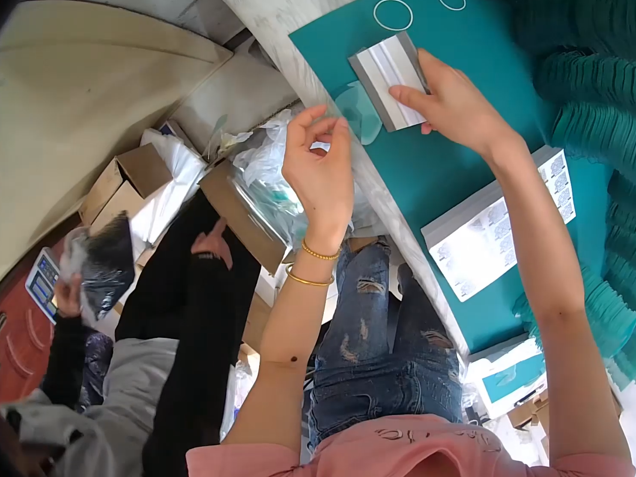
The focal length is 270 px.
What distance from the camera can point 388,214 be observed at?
0.35 meters

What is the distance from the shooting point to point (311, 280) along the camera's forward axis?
0.955 feet

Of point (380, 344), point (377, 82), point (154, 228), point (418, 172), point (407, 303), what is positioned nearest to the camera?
point (377, 82)

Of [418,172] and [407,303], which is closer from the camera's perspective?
[418,172]

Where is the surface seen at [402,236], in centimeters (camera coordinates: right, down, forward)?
(11.9, -0.3, 36.0)

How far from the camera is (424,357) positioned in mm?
526

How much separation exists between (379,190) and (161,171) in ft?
2.96

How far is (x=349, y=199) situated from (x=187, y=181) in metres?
0.92

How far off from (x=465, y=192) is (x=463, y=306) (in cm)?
23.4

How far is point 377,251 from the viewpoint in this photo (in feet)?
2.33

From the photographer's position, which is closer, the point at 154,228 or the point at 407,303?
the point at 407,303

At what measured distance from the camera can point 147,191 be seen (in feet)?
2.51

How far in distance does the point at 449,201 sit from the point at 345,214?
16.9 cm

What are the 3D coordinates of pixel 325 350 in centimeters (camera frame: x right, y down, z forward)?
(1.1, 23.4, 51.8)

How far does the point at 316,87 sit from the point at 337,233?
0.17 meters

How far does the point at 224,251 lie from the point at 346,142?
1.198 feet

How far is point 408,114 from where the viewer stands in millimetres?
252

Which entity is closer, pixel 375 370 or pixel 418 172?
pixel 418 172

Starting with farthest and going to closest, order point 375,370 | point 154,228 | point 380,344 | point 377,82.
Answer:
point 154,228
point 380,344
point 375,370
point 377,82

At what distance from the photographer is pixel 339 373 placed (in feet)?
1.49

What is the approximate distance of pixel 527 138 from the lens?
28.0cm

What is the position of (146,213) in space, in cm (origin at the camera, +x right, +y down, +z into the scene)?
(-79.0, -11.1, 102.4)

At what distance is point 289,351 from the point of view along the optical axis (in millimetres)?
304
